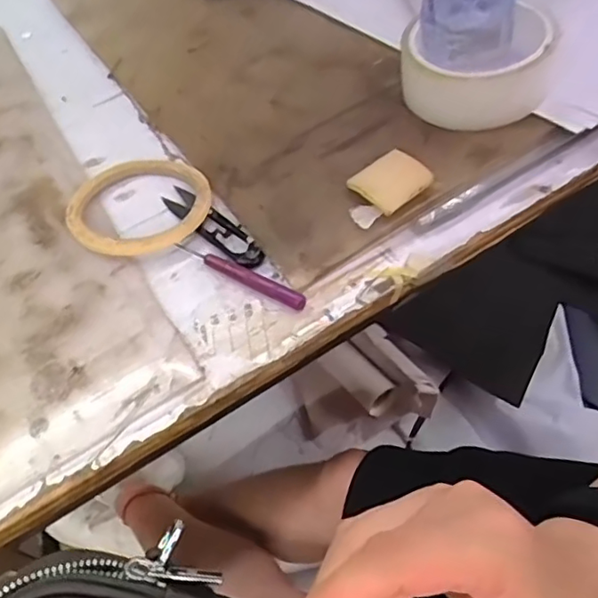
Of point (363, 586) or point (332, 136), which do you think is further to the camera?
point (332, 136)

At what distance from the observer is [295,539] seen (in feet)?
2.083

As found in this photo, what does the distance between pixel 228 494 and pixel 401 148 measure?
1.706 ft

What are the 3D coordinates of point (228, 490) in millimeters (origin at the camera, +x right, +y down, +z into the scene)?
(-90, 243, 745)

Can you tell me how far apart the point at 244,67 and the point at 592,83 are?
1.107 ft

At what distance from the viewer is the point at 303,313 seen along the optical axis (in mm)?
337

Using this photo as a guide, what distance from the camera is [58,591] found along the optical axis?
21.5cm

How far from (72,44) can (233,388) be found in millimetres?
417

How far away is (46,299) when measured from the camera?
1.184 feet

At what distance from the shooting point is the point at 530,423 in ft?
2.726

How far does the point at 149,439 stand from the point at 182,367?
0.138 feet

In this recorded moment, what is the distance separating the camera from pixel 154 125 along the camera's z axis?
1.529ft

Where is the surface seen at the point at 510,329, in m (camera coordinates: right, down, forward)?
(0.318, 0.047, 0.905)

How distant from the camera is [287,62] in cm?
45.2

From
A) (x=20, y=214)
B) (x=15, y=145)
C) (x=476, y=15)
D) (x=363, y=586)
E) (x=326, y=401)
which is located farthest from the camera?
(x=326, y=401)

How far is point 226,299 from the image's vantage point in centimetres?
35.2

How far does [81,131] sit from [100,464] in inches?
11.53

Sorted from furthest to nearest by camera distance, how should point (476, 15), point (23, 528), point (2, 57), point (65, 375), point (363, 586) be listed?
point (2, 57) > point (476, 15) > point (65, 375) > point (23, 528) > point (363, 586)

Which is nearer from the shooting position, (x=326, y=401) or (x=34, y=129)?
(x=34, y=129)

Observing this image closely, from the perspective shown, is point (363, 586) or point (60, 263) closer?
point (363, 586)

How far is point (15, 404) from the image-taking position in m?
0.319

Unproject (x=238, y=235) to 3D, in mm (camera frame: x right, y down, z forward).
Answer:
(-38, -40, 379)

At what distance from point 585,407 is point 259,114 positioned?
66.1cm
